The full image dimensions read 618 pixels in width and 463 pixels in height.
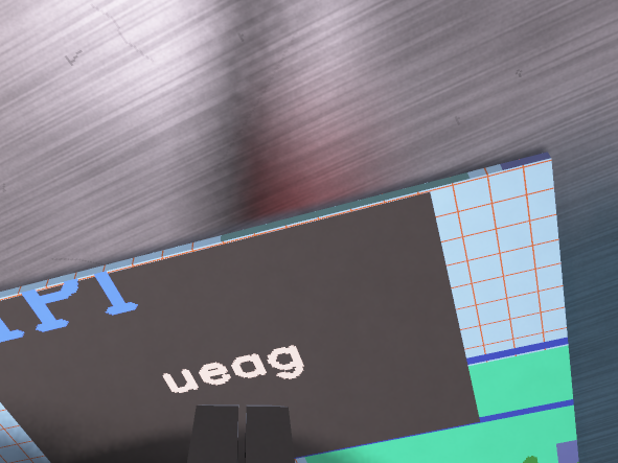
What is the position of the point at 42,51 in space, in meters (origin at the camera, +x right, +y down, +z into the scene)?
(-0.058, -0.039, 0.156)

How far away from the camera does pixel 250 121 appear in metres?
0.17

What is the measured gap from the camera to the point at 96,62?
0.16 meters

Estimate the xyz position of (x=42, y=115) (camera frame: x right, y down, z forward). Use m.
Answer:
(-0.062, -0.027, 0.166)

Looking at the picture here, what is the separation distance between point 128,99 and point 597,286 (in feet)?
0.45

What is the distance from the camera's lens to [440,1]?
15.5cm

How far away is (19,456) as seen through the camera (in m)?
0.24

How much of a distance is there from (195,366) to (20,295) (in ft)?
0.18

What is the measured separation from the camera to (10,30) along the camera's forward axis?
0.15 meters

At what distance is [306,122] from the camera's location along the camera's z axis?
17.1cm

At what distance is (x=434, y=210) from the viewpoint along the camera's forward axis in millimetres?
186

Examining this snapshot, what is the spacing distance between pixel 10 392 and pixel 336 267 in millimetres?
110

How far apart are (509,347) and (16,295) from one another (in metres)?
0.14

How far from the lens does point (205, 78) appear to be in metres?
0.16

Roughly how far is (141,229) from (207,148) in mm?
31

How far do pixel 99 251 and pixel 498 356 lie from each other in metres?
0.12

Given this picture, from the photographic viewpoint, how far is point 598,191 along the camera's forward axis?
0.19m

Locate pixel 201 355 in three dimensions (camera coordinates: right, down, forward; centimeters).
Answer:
(-3.2, 3.7, 21.4)
